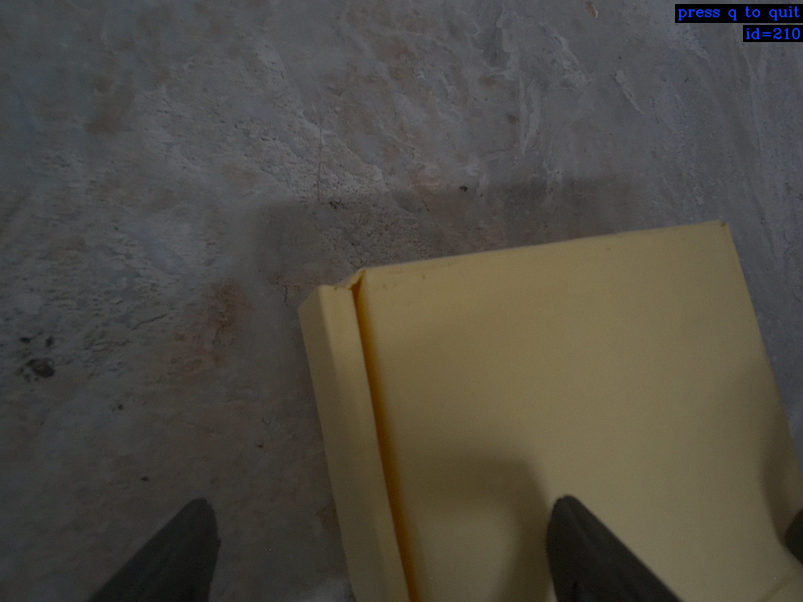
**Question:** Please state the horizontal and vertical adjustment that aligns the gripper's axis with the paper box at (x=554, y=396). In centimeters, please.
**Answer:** Right by 4.4 centimetres; up by 1.5 centimetres.

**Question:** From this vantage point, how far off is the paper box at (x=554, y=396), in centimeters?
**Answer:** 10.6 centimetres.

